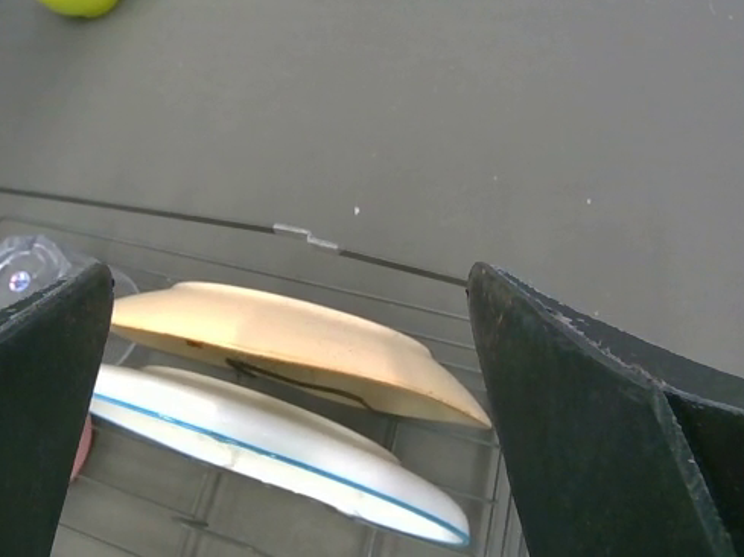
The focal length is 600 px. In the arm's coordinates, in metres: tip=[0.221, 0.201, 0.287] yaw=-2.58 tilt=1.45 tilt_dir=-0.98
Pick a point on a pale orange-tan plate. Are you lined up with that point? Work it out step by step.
Pale orange-tan plate: pixel (337, 355)
Where the gripper would land, going straight down: (339, 367)
Gap right in the image ~ -0.001 m
Gap up in the image ~ 0.004 m
Image right, in the arm's axes = (cos(yaw), sin(yaw)) = (cos(-2.58), sin(-2.58)) = (-0.846, -0.533)
Image up, in the arm's axes = (-sin(yaw), cos(yaw)) = (0.533, -0.846)
Move = gap right * image right + gap up * image up = -0.001 * (-0.846, -0.533) + 0.004 * (0.533, -0.846) = (0.003, -0.003) m
New position = tip + move = (0.221, 0.201) + (0.003, -0.003) = (0.224, 0.198) m
Length of the move = sqrt(0.003**2 + (-0.003)**2) = 0.004 m
Lined up (within 0.02 m)? 0.004 < 0.02, so yes
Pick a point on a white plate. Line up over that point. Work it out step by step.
White plate: pixel (238, 428)
Where the gripper would land, going straight down: (339, 367)
Gap right in the image ~ -0.034 m
Gap up in the image ~ -0.021 m
Image right, in the arm's axes = (cos(yaw), sin(yaw)) = (cos(-2.58), sin(-2.58)) = (-0.846, -0.533)
Image up, in the arm's axes = (-sin(yaw), cos(yaw)) = (0.533, -0.846)
Move = gap right * image right + gap up * image up = -0.034 * (-0.846, -0.533) + (-0.021) * (0.533, -0.846) = (0.018, 0.036) m
New position = tip + move = (0.221, 0.201) + (0.018, 0.036) = (0.239, 0.237) m
Length of the move = sqrt(0.018**2 + 0.036**2) = 0.040 m
Already lined up (within 0.02 m)? 0.040 >= 0.02, so no
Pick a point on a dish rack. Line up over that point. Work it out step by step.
Dish rack: pixel (143, 499)
Where the gripper would land, going straight down: (339, 367)
Gap right in the image ~ -0.163 m
Gap up in the image ~ -0.020 m
Image right, in the arm's axes = (cos(yaw), sin(yaw)) = (cos(-2.58), sin(-2.58)) = (-0.846, -0.533)
Image up, in the arm's axes = (-sin(yaw), cos(yaw)) = (0.533, -0.846)
Move = gap right * image right + gap up * image up = -0.163 * (-0.846, -0.533) + (-0.020) * (0.533, -0.846) = (0.127, 0.104) m
New position = tip + move = (0.221, 0.201) + (0.127, 0.104) = (0.348, 0.305) m
Length of the move = sqrt(0.127**2 + 0.104**2) = 0.164 m
Already lined up (within 0.02 m)? 0.164 >= 0.02, so no
